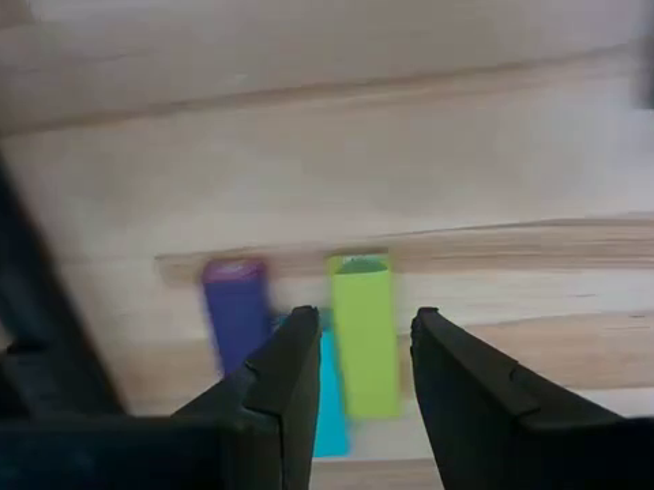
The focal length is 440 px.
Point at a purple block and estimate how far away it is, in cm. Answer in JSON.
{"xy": [233, 278], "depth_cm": 16.9}
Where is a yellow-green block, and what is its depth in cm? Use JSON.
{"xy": [360, 272], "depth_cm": 17.1}
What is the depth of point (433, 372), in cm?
8.6
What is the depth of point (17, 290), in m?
0.17
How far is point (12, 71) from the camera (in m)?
0.15
